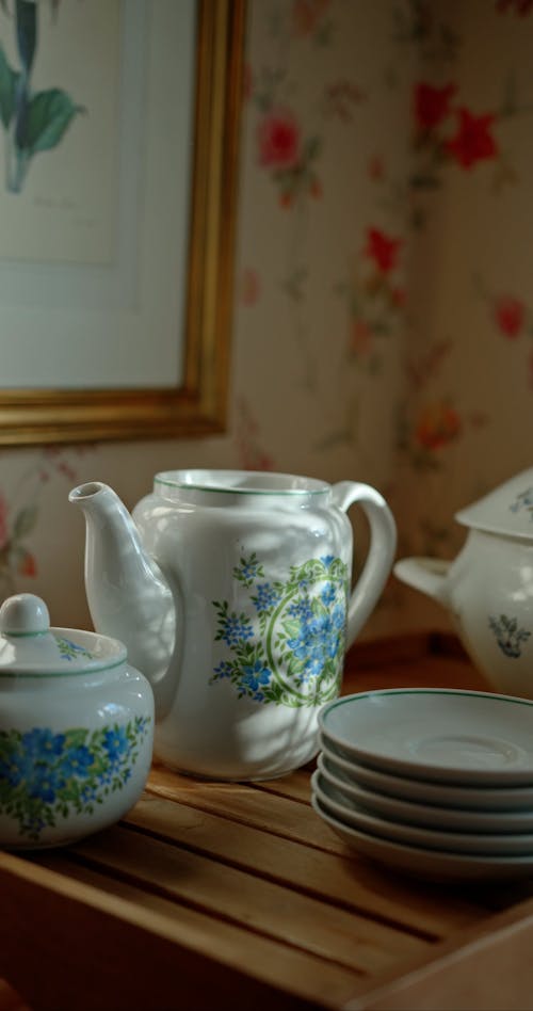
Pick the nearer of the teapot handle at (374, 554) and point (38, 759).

point (38, 759)

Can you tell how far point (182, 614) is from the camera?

36.5 inches

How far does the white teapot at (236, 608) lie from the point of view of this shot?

36.2 inches

